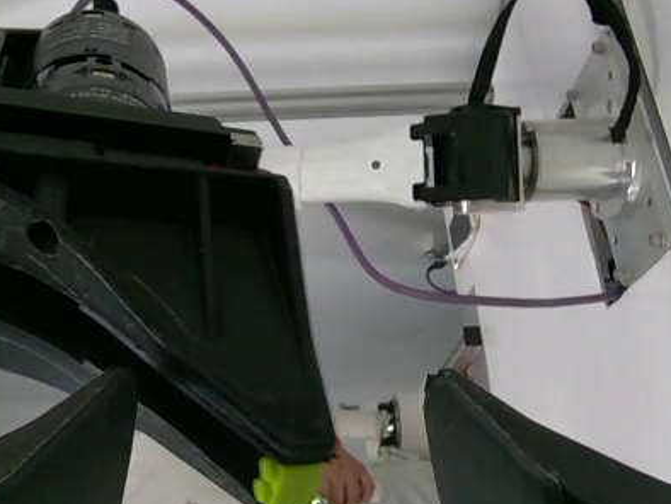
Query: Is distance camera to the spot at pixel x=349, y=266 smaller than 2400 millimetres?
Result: Yes.
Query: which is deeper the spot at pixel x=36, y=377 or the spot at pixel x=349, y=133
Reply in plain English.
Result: the spot at pixel x=349, y=133
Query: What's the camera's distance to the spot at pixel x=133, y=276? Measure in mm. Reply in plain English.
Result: About 153 millimetres from the camera.
